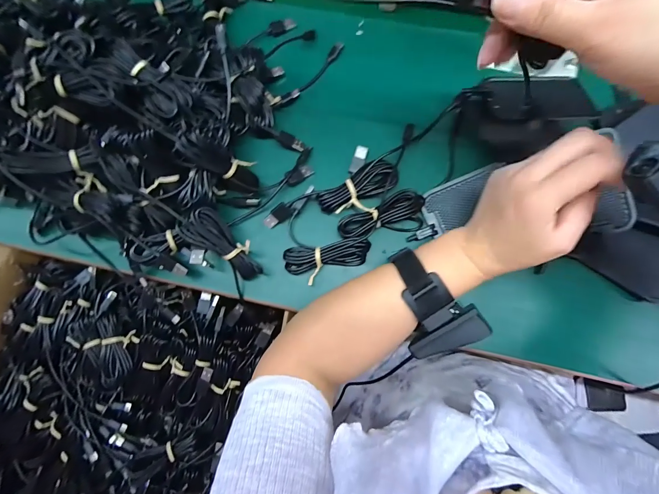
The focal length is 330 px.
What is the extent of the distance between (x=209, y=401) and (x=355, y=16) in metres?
0.486

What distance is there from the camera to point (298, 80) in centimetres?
37.7

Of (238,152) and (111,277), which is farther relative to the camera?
(111,277)

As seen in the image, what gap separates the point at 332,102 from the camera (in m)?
0.395

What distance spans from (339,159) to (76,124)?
27.9 cm

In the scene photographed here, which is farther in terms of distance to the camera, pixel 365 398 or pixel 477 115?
pixel 365 398

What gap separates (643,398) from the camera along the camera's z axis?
2.302 feet

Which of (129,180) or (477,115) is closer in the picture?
(129,180)

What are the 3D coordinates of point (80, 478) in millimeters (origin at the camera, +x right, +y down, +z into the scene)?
(-298, 277, 390)

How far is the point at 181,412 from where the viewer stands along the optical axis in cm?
39.0

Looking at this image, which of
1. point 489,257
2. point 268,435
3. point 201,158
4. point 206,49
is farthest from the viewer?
point 206,49

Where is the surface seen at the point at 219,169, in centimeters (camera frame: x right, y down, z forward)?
(-10.9, -7.6, 32.2)

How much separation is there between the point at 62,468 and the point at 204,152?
422 mm

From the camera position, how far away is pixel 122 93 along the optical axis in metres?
0.295

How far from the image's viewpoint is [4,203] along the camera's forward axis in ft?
1.216

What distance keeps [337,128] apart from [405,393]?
1.085ft

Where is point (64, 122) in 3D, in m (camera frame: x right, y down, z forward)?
(-0.257, -0.120, 0.316)

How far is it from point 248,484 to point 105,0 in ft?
1.812

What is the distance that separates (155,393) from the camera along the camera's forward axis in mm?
396

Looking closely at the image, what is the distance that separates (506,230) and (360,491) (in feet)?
0.655

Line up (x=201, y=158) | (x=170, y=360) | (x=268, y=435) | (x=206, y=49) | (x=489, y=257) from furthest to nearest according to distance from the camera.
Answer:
(x=170, y=360) > (x=206, y=49) > (x=201, y=158) > (x=489, y=257) > (x=268, y=435)

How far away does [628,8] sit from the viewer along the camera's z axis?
6.13 inches

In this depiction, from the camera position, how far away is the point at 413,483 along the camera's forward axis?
0.214m
